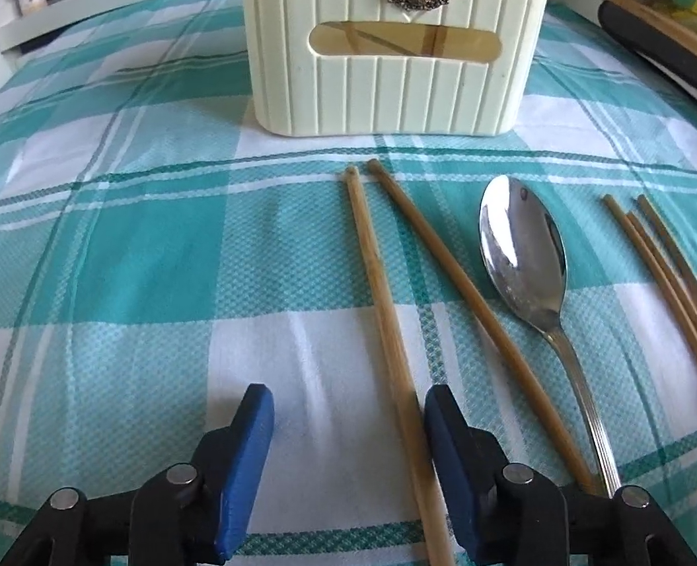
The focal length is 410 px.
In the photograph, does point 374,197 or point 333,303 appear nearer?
point 333,303

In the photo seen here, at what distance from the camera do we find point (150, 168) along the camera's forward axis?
19.9 centimetres

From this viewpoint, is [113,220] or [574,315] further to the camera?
[113,220]

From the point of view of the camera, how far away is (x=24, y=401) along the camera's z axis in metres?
0.12

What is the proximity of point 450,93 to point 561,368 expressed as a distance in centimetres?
14.9

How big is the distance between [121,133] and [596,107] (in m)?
0.35

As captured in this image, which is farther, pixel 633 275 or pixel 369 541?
pixel 633 275

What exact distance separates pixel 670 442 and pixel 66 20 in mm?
854

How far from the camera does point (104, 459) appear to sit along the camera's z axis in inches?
4.20

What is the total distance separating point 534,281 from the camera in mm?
142

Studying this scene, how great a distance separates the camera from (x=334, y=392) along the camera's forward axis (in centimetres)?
12.6

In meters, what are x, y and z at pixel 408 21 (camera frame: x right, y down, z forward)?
(0.029, -0.124, 0.163)

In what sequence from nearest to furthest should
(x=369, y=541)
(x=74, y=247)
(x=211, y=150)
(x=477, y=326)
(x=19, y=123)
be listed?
(x=369, y=541)
(x=477, y=326)
(x=74, y=247)
(x=211, y=150)
(x=19, y=123)

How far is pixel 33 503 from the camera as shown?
92mm

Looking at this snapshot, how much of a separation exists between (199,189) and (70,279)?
2.98 inches

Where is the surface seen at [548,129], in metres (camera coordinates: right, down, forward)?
(0.132, -0.103, 0.234)

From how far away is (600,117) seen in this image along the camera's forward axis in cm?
25.5

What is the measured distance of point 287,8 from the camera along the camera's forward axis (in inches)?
6.09

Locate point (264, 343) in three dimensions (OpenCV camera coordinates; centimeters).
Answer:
(-2.9, 2.0, 13.6)

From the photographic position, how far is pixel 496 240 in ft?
0.49

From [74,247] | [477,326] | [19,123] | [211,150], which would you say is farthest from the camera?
[19,123]

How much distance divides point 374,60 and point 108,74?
0.27 m

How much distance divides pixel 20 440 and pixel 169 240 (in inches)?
4.15
